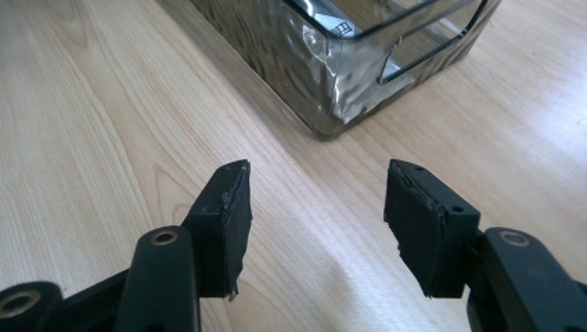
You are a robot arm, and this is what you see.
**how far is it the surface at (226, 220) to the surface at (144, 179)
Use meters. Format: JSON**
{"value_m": 0.128}

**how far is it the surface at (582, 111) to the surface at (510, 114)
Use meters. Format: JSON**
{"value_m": 0.049}

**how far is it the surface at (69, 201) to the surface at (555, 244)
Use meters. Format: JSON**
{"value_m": 0.268}

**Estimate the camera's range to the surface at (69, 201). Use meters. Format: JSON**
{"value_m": 0.170}

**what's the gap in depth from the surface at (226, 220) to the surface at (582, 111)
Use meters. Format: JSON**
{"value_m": 0.132}

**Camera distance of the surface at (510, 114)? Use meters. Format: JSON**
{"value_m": 0.202}

